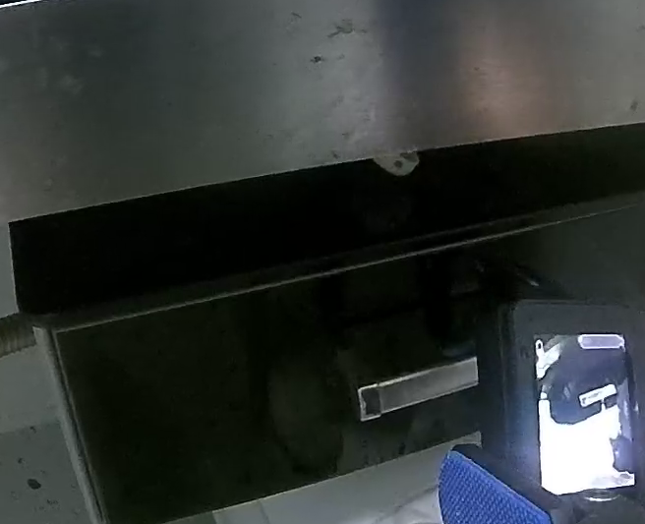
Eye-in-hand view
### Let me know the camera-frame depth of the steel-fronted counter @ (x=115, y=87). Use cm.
19.7 centimetres

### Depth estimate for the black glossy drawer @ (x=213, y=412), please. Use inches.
16.2 inches

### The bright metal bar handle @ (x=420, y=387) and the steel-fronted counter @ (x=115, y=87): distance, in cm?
28.6 centimetres

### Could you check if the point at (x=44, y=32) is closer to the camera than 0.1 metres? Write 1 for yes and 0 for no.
0

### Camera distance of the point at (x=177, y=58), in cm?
19.9 centimetres

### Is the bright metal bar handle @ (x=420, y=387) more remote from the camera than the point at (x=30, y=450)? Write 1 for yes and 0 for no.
0

